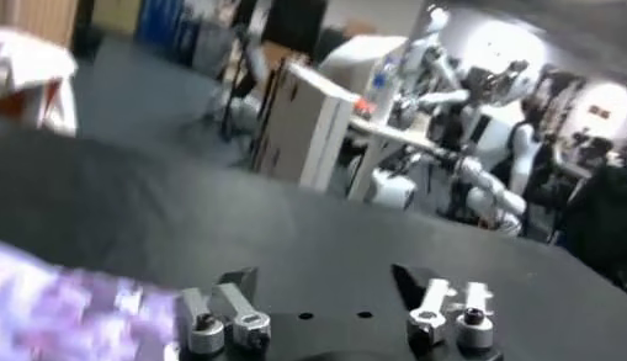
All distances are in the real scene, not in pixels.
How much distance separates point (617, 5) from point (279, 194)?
6587mm

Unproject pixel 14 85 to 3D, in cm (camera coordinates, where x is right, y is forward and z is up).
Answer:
(-57.9, 77.0, 18.3)

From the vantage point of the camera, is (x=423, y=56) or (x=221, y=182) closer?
(x=221, y=182)

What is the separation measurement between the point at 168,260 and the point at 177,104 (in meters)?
3.86

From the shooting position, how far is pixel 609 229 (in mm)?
2511

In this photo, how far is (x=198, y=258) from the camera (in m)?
0.41

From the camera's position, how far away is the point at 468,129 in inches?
86.04

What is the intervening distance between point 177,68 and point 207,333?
5962 millimetres

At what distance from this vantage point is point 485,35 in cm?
592.7

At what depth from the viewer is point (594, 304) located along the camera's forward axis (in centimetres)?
65.4

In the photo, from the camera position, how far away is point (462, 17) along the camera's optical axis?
5.95 meters

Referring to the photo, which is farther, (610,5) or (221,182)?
(610,5)

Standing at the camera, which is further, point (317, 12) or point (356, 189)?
point (317, 12)

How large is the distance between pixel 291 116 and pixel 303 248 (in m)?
1.22

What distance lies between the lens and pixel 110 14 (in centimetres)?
681.3

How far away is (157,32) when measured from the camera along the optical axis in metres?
6.94

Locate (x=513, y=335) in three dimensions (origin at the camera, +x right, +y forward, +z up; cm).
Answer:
(23.8, 48.2, -18.5)
